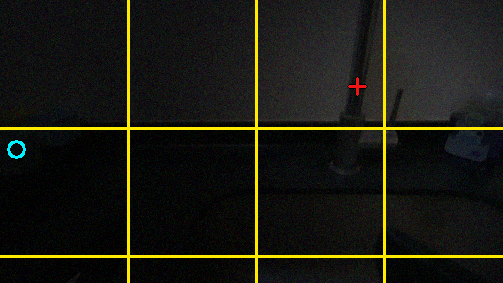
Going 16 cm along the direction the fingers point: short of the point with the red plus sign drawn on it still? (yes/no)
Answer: Yes
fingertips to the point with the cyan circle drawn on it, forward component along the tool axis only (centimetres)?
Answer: 25.3 cm
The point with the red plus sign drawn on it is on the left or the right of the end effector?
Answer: Right
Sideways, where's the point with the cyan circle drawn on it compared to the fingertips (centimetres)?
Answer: 35.1 cm left
